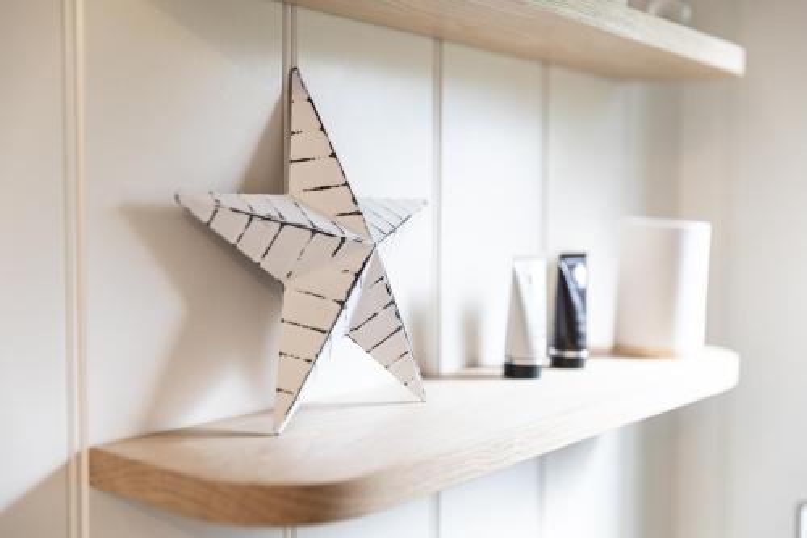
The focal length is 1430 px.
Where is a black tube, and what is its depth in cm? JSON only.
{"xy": [570, 314], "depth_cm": 145.1}
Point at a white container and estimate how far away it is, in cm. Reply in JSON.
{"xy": [662, 286], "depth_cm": 149.9}
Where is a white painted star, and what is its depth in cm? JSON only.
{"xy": [318, 257], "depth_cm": 119.2}
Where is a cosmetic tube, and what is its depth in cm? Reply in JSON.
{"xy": [526, 320], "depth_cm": 138.3}
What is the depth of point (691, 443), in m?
1.693
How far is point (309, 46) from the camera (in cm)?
125.6
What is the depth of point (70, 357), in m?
1.108
